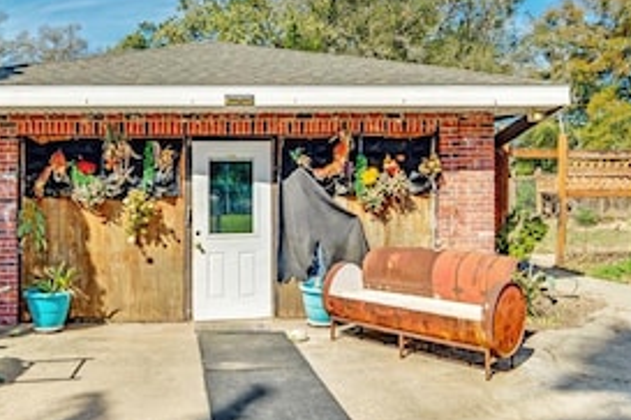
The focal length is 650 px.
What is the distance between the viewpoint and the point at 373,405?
4.68 metres

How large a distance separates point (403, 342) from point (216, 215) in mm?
2622

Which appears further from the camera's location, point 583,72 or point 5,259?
point 583,72

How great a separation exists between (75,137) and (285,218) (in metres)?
2.49

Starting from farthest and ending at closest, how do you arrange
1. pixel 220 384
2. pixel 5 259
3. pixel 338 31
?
pixel 338 31 > pixel 5 259 > pixel 220 384

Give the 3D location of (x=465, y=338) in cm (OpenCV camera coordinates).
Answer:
(115, 102, 534)

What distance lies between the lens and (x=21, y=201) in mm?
6764

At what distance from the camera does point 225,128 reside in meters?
7.27

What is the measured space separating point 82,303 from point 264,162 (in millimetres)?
2611

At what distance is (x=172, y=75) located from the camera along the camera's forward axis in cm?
715

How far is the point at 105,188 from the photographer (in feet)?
22.8

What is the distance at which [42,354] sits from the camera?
5693 mm

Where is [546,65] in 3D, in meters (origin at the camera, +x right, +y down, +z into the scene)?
(9.71, -6.22, 29.45)

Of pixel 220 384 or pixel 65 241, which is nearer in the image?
pixel 220 384

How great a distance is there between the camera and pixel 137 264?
7.15m

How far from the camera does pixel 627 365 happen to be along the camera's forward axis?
5872 mm

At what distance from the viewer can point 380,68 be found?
821 cm

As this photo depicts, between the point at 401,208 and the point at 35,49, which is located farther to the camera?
the point at 35,49

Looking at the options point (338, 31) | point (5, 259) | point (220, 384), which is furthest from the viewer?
point (338, 31)

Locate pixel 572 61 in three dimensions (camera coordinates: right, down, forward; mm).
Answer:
(10502, -6250, 28798)

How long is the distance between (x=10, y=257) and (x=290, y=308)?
317 cm

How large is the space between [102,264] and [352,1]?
21.5 m

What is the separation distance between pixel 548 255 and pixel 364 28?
50.1ft
